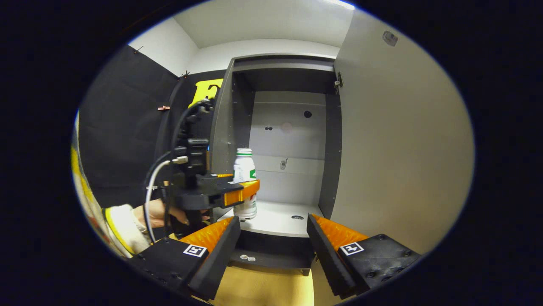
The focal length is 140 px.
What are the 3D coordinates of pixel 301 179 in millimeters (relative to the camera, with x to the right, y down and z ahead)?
(125, 112, 570)

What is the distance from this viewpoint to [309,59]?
346 mm

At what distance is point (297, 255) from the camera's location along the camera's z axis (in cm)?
41.4

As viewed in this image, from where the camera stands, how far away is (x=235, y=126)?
1.527ft

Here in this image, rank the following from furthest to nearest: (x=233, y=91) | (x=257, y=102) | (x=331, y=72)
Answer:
1. (x=257, y=102)
2. (x=233, y=91)
3. (x=331, y=72)

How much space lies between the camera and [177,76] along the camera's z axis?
814 millimetres

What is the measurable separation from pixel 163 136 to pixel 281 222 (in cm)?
100.5

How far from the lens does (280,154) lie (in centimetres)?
59.4

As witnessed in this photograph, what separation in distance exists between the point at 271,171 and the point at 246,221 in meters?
0.275

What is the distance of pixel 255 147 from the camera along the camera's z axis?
0.610 metres

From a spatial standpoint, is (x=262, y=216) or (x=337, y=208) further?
(x=262, y=216)

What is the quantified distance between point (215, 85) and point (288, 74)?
0.687 m

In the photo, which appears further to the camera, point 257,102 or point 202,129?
point 202,129

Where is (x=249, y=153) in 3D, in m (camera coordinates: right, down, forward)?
(-0.051, -0.007, 0.291)

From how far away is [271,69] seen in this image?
37.8 cm

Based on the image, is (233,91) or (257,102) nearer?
(233,91)

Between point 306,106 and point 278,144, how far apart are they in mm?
259

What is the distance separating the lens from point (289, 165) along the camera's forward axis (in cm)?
58.1

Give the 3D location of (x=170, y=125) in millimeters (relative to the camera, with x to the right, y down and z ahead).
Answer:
(-779, -268, 794)

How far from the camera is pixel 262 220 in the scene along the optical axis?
1.288ft

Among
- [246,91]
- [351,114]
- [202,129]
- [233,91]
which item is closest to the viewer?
[351,114]

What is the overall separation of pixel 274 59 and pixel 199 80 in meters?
0.822

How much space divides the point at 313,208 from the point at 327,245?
49.3 cm
